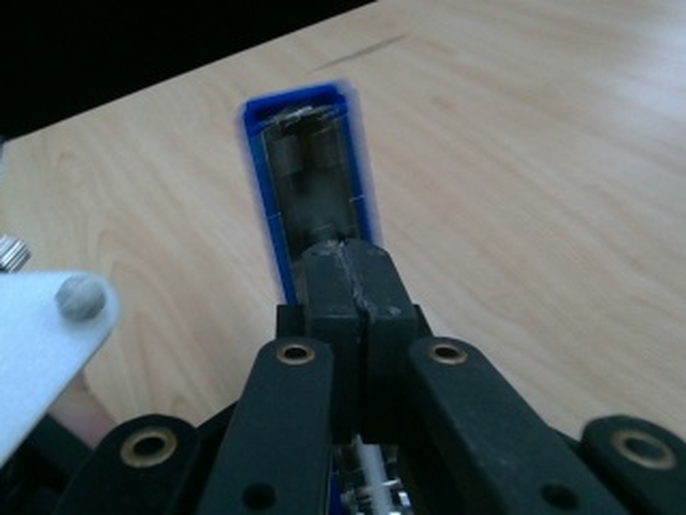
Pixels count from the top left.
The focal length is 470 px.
Need to know if point <648, 290> is further from the camera than point <236, 125>. Yes or no?
No.
Need to know if point <639, 391> is further from the camera than point <369, 93>. Yes or no?
No.
Need to know if point <133, 181> is further from the camera than point <129, 59>. Yes or no?
No.
need distance point <236, 125> to point <369, 93>
Answer in a sentence.
distance from point <236, 125> to point <369, 93> is roughly 94 mm
Point <151, 398>: less than 90 mm from camera? Yes or no?
No.
distance from point <133, 181> to point <639, 391>? Answer in a sentence.
Measured point to point, point <133, 181> and point <639, 391> are 273 mm apart.
Measure point <129, 59> to point <151, 398>, straight line. Answer in a sentence.
The straight-line distance between point <129, 59> and point <151, 398> is 440 mm.
